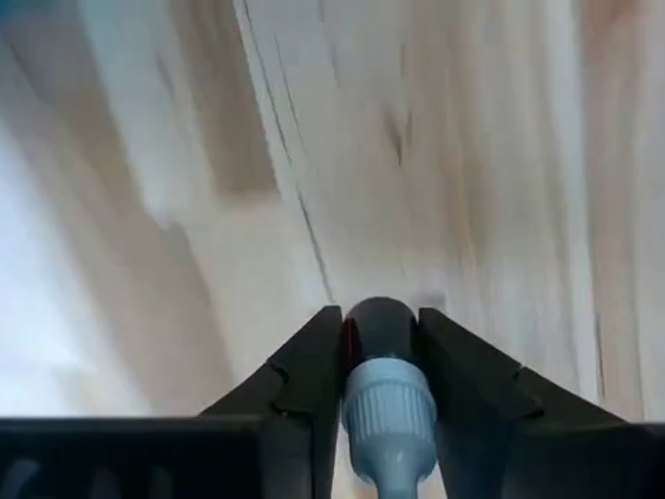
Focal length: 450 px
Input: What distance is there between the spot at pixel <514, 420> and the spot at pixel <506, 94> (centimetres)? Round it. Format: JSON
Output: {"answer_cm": 9}
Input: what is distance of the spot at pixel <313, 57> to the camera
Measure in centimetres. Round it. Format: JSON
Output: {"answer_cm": 13}
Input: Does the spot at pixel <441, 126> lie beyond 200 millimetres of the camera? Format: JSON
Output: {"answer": false}
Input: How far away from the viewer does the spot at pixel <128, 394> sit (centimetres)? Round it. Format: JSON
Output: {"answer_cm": 16}
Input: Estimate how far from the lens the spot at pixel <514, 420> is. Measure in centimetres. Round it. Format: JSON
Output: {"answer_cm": 6}
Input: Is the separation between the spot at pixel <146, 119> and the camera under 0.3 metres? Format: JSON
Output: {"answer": true}
